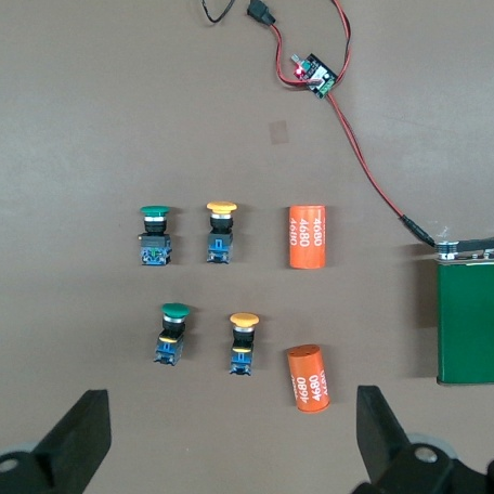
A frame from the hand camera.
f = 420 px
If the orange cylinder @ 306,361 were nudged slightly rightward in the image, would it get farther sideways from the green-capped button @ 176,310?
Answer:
yes
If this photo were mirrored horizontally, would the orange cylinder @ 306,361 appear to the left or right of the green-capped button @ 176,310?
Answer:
left
